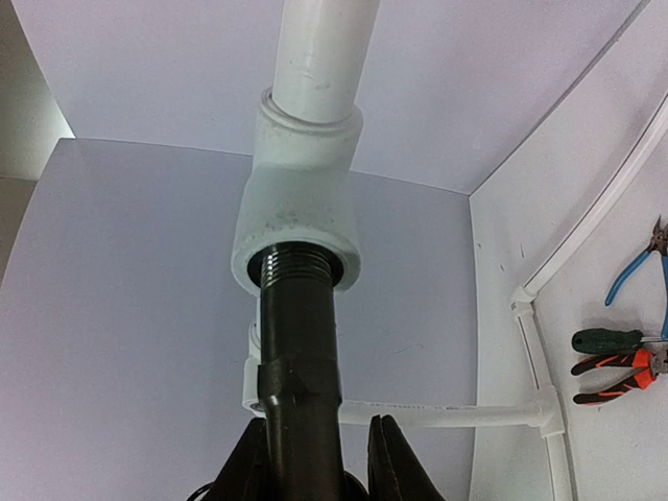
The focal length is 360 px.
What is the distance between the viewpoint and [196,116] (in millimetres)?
615

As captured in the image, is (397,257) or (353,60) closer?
(353,60)

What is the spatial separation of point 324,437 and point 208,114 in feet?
2.140

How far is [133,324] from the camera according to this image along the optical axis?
1.827ft

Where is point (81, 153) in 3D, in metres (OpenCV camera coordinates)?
(-0.544, -0.216, 0.651)

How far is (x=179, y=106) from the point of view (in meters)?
0.589

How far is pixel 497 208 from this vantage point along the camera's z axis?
0.630 metres

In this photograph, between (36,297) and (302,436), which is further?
(36,297)

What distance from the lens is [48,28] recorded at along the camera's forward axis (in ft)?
1.298

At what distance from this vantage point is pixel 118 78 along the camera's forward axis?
0.520 meters

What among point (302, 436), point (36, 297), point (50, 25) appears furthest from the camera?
point (36, 297)

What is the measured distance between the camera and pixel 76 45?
17.28 inches

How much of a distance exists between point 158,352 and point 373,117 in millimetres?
545

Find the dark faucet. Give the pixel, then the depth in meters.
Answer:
(301, 355), 0.077 meters

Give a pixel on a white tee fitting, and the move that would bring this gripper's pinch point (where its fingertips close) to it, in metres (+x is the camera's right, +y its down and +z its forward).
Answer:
(297, 224), offset (-0.007, -0.059, -0.004)

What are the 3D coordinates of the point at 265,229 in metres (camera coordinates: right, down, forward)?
(-0.016, -0.006, 0.091)

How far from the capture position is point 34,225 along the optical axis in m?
0.576

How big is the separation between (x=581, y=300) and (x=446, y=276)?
0.320m

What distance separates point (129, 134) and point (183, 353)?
1.548 ft
